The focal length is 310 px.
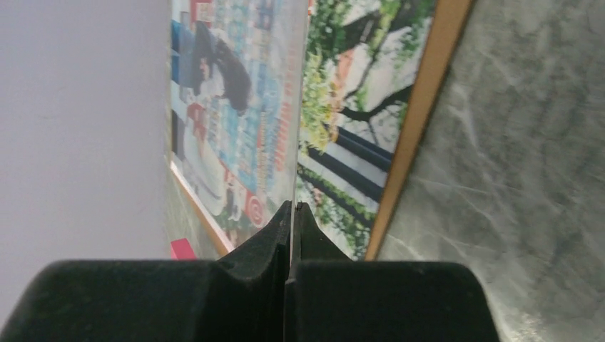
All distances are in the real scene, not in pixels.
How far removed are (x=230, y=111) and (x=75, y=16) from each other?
289mm

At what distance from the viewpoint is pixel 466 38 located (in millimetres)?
120

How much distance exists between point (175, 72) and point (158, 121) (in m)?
0.123

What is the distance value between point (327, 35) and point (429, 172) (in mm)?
98

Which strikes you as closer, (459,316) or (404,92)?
(459,316)

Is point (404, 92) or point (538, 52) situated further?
point (404, 92)

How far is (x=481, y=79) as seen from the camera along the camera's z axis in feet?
0.384

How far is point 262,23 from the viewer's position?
23.3cm

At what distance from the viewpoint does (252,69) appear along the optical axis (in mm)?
252

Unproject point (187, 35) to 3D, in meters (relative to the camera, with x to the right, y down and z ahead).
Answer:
(-0.146, -0.164, 0.374)

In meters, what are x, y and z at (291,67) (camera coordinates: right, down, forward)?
(-0.011, -0.069, 0.209)

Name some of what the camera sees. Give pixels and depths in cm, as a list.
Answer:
- brown backing board (422, 107): 13.4 cm

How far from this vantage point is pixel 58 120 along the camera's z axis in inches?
17.24

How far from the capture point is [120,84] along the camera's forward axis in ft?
1.516

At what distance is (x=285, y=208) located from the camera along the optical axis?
0.434 feet

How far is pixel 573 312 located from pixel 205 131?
1.111 feet

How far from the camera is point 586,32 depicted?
0.303 ft
